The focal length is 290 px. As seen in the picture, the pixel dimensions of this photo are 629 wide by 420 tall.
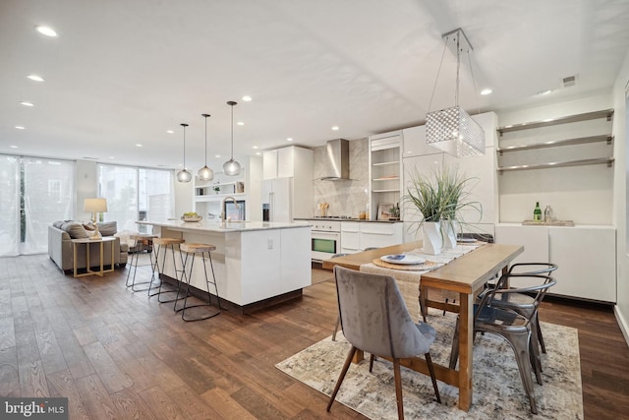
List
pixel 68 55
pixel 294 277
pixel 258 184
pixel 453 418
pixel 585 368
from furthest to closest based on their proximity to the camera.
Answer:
pixel 258 184, pixel 294 277, pixel 68 55, pixel 585 368, pixel 453 418

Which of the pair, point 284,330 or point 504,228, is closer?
point 284,330

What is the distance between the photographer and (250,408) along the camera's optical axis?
167 centimetres

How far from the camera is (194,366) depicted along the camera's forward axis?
2.12 meters

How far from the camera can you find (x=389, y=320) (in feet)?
4.73

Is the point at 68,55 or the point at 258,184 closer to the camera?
the point at 68,55

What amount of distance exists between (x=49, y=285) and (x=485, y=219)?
631 centimetres

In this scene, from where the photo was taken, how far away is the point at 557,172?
385cm

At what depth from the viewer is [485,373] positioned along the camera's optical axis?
6.57 ft

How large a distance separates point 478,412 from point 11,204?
9.82m

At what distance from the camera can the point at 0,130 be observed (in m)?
4.88

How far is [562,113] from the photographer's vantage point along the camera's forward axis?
374cm

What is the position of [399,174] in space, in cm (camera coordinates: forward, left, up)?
(502, -146, 61)

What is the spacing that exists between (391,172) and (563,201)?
2.46 meters

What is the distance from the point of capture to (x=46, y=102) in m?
3.64

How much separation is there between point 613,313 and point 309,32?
13.7ft

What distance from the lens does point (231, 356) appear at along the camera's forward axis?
2.27 m

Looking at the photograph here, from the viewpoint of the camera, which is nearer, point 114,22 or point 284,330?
point 114,22

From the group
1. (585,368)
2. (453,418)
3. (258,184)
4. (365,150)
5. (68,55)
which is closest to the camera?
(453,418)

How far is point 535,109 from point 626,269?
2285 millimetres

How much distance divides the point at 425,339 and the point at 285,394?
3.02ft

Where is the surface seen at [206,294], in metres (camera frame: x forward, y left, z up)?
(3.55, 1.31, -1.03)

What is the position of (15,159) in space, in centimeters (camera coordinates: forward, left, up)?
(701, 720, 121)
